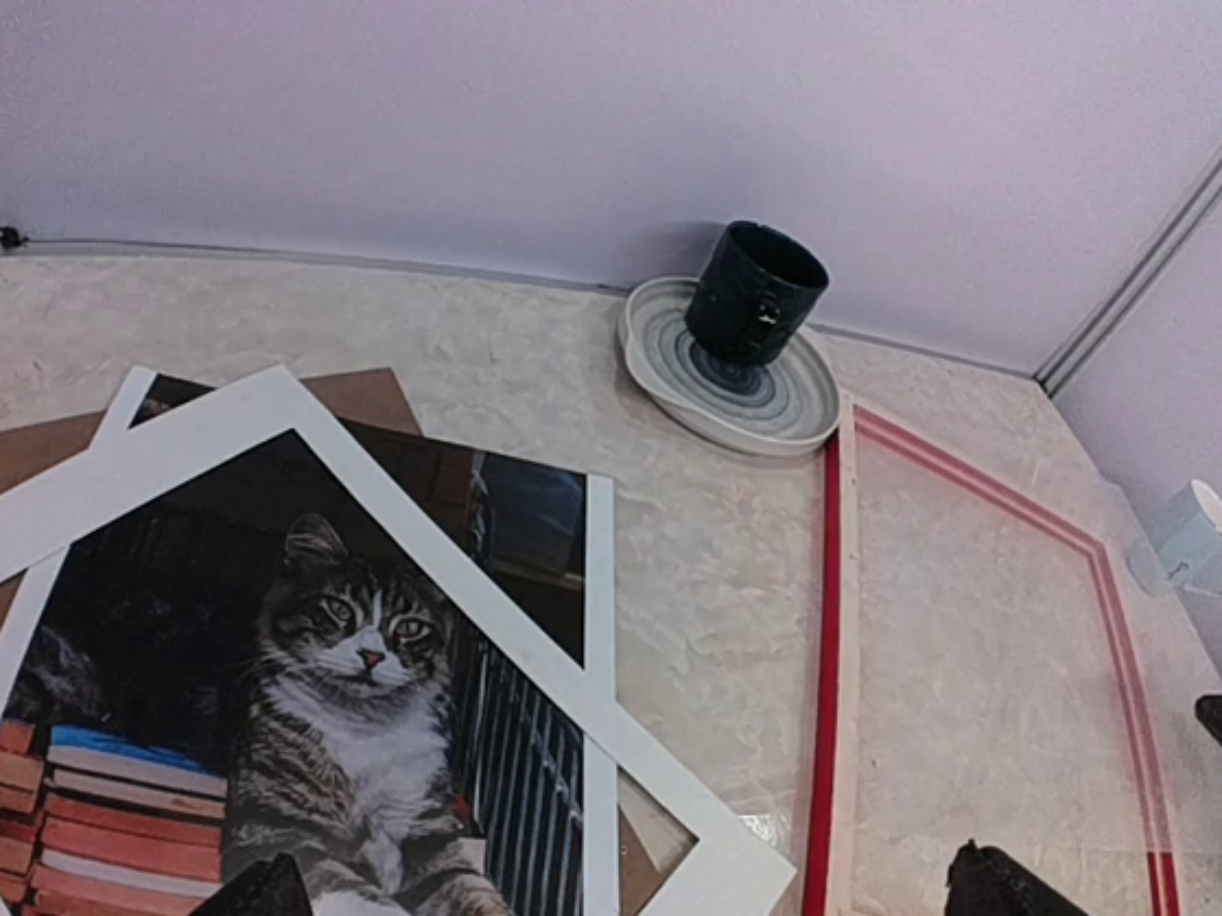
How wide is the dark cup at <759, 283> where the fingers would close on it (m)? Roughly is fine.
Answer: Approximately 0.08 metres.
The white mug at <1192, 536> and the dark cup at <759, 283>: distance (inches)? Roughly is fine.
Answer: Straight line: 20 inches.
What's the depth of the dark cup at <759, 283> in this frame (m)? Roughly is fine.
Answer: About 0.53 metres from the camera.
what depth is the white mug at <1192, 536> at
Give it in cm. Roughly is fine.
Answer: Depth: 60 centimetres.
